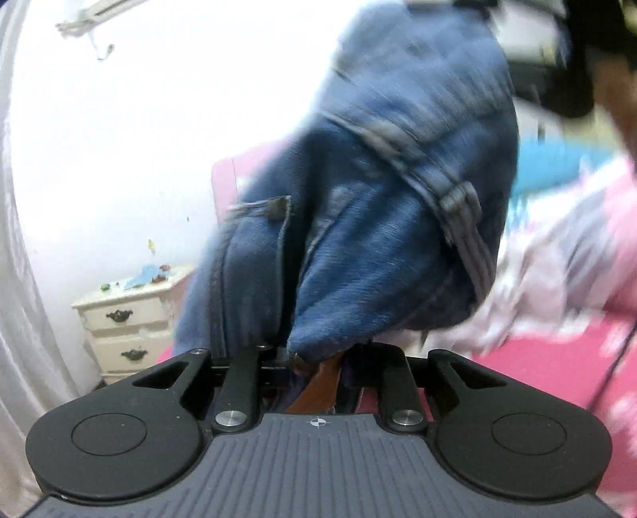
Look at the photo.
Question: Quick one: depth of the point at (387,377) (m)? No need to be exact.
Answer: 0.08 meters.

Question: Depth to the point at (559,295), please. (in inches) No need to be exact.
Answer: 17 inches.

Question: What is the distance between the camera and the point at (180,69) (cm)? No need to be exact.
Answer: 118 centimeters.

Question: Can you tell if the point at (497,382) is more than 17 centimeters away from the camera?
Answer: No.

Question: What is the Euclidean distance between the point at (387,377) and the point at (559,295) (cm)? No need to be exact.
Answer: 55 centimeters.

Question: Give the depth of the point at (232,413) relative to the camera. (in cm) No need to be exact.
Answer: 6 centimeters.

